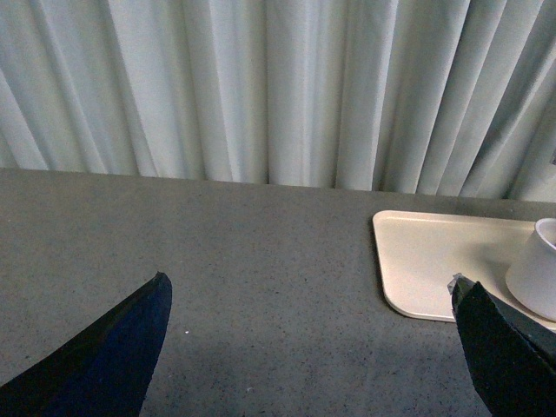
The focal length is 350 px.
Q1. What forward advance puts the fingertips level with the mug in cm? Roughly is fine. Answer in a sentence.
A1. I'd say 22 centimeters.

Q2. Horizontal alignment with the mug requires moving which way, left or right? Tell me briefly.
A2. Right for the mug.

